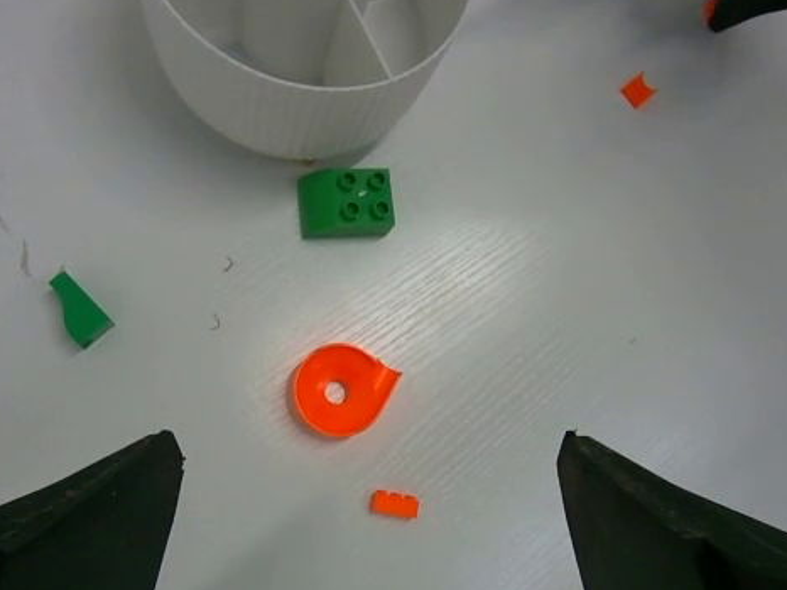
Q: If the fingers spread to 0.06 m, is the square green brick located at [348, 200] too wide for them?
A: no
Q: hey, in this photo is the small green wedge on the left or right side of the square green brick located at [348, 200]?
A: left
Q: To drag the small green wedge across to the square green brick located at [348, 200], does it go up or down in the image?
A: up
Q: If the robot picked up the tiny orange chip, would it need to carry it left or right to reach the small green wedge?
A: left
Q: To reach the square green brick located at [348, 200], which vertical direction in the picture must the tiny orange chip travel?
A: up
